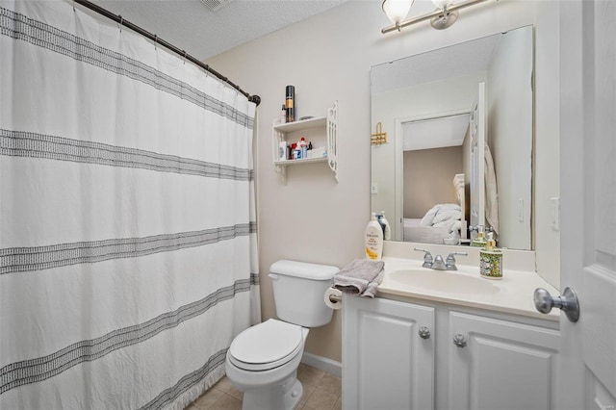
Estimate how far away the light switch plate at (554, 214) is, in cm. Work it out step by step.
Endpoints: (554, 197), (555, 230)
Physical span: about 12.8 cm
Span in pixels = sqrt((555 - 554)^2 + (230 - 197)^2) = 33 px
Focal length: about 250 px
Depth = focal length * physical span / span in pixels = 250 * 12.8 / 33 = 97.0 cm
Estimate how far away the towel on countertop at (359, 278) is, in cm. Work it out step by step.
Endpoints: (333, 278), (382, 278)
Physical span: about 21.1 cm
Span in pixels = 382 - 333 = 49 px
Depth = focal length * physical span / span in pixels = 250 * 21.1 / 49 = 107.7 cm
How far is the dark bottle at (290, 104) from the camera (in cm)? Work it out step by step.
Endpoints: (289, 85), (290, 122)
Physical span: about 25.6 cm
Span in pixels = sqrt((290 - 289)^2 + (122 - 85)^2) = 37 px
Depth = focal length * physical span / span in pixels = 250 * 25.6 / 37 = 173.0 cm
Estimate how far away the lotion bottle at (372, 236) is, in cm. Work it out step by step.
Endpoints: (374, 212), (374, 260)
Physical span: about 26.8 cm
Span in pixels = 260 - 212 = 48 px
Depth = focal length * physical span / span in pixels = 250 * 26.8 / 48 = 139.6 cm
